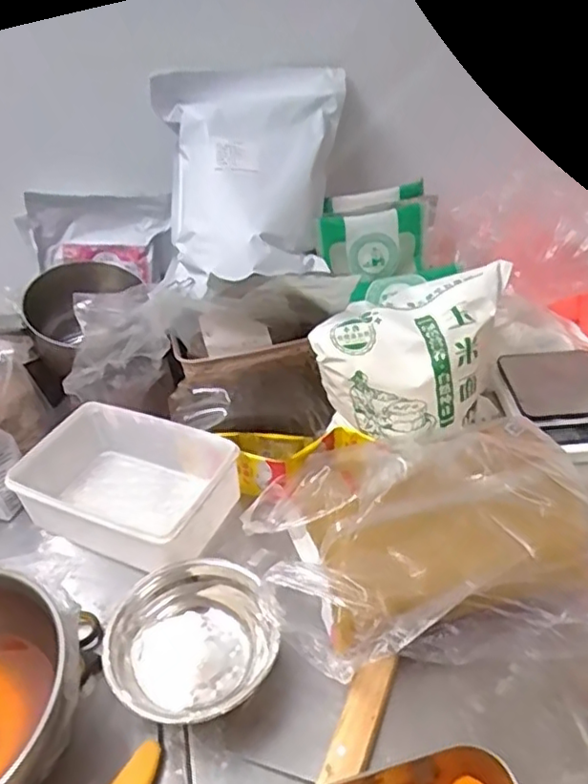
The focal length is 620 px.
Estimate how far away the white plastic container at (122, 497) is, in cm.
66.8
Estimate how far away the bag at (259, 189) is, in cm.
72.7
